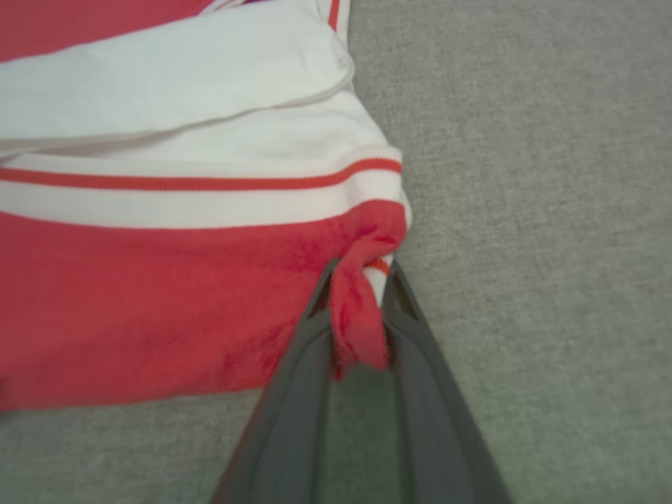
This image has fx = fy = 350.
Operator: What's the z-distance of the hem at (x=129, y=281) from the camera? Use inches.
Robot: 3.8 inches.
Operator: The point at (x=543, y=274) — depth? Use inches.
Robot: 3.5 inches.
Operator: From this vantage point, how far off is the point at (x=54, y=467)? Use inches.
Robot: 3.5 inches.
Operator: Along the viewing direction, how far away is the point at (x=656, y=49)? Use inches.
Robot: 4.4 inches.
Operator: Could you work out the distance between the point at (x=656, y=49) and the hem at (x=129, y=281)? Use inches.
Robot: 7.6 inches.
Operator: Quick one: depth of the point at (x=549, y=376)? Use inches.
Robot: 3.2 inches.
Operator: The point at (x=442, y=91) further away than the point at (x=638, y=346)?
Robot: Yes.
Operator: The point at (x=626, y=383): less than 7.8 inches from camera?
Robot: Yes.
